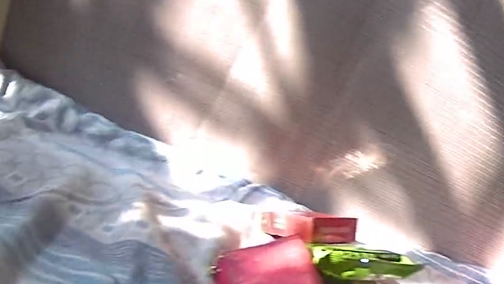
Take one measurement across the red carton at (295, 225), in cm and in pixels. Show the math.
True size: about 9.6 cm
Edge pixels: (261, 221), (355, 232)
Apparent size = sqrt((355 - 261)^2 + (232 - 221)^2) = 95 px
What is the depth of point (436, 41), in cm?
42.8
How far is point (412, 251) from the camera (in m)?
0.504
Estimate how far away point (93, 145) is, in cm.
41.4
